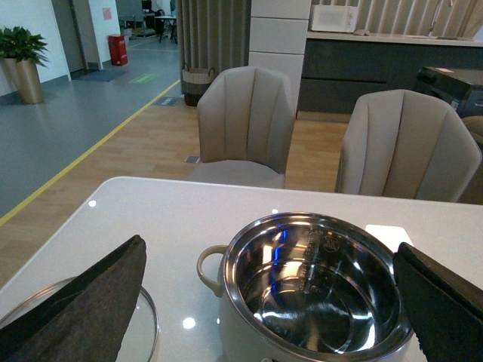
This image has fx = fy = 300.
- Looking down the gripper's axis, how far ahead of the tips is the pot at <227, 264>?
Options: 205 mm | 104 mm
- 205 mm
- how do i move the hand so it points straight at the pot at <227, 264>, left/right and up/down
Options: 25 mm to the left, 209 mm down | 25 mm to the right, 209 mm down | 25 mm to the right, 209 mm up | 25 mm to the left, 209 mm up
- 25 mm to the left, 209 mm down
